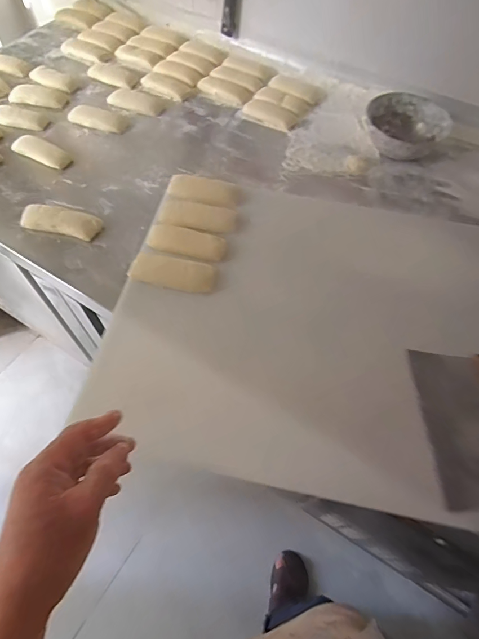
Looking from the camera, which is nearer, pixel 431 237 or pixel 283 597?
pixel 431 237

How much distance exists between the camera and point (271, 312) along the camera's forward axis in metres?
0.566

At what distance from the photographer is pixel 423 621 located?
3.664 feet

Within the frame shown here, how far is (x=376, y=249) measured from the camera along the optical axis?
602 mm

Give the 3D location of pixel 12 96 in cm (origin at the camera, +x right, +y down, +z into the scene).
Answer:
(-49.2, -48.4, 82.5)

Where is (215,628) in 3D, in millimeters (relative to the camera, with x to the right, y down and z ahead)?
(-70, 900, 1109)

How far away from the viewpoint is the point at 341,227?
0.636 metres

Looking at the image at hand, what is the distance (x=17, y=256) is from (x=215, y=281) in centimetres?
33.3

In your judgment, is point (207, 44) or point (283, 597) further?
point (283, 597)

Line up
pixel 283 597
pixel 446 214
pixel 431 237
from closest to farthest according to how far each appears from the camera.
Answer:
1. pixel 431 237
2. pixel 446 214
3. pixel 283 597

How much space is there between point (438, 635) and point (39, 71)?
182.6 centimetres

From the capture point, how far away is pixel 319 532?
3.942ft

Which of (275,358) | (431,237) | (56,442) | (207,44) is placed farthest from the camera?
(207,44)

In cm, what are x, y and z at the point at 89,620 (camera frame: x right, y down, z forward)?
(-41.3, 82.8, 104.5)

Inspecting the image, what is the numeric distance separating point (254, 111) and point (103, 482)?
2.590ft

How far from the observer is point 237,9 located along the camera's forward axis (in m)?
0.889

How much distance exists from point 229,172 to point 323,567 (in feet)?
3.822

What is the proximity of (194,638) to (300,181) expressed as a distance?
1.264 m

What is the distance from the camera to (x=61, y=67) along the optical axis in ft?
2.915

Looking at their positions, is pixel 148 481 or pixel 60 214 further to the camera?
pixel 148 481

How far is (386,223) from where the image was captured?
2.036 ft

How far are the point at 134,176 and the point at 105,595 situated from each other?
1.132 meters

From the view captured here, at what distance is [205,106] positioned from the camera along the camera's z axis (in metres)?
0.846
